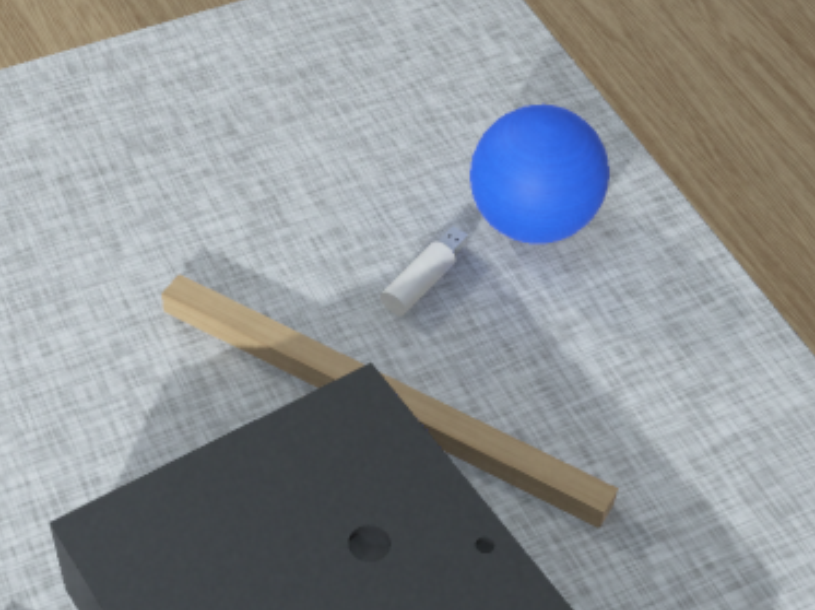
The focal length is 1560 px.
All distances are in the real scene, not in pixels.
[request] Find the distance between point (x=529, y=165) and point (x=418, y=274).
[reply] 2.4 inches
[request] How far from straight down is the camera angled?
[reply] 40°
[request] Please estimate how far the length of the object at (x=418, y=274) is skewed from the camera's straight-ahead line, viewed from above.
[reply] 32°
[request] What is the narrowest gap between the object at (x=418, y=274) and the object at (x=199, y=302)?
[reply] 1.4 inches
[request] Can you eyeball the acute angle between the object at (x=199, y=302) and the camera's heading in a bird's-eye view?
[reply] 64°
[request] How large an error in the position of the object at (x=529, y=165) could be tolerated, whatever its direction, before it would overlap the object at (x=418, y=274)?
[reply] 0.4 inches
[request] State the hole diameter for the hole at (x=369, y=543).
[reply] 0.6 inches
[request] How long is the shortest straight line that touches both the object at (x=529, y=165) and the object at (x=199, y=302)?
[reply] 3.3 inches
